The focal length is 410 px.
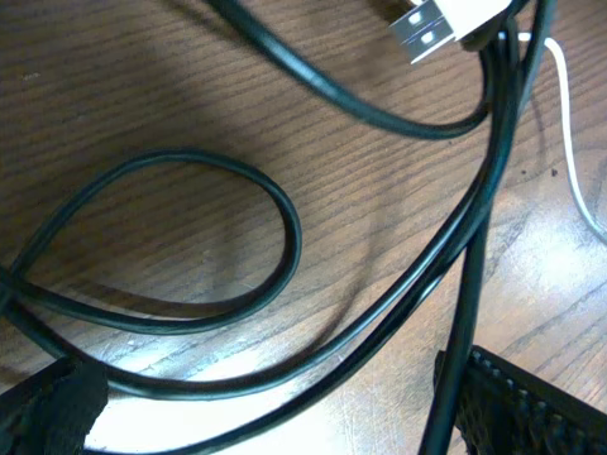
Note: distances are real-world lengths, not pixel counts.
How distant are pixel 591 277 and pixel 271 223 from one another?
0.202m

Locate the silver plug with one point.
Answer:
[429, 29]

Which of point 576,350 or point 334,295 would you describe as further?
point 576,350

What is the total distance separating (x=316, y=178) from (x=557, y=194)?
0.487 ft

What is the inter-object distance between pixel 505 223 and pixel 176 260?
162mm

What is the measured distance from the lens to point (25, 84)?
11.3 centimetres

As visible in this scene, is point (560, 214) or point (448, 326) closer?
point (448, 326)

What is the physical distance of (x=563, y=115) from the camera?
233mm

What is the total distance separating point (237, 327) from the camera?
14.6 cm

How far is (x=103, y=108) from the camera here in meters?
0.124

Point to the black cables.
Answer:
(296, 240)

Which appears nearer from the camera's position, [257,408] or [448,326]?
[257,408]

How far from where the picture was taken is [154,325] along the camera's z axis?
130 mm

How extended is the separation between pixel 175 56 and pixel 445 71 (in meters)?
0.123

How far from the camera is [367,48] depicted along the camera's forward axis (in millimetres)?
172

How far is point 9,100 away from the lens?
0.112 meters

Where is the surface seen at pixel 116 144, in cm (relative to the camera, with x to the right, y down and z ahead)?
(-6.0, -2.6, 12.6)

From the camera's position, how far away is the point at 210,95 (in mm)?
140

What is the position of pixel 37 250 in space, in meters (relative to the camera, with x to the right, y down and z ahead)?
(-0.079, 0.007, 0.114)
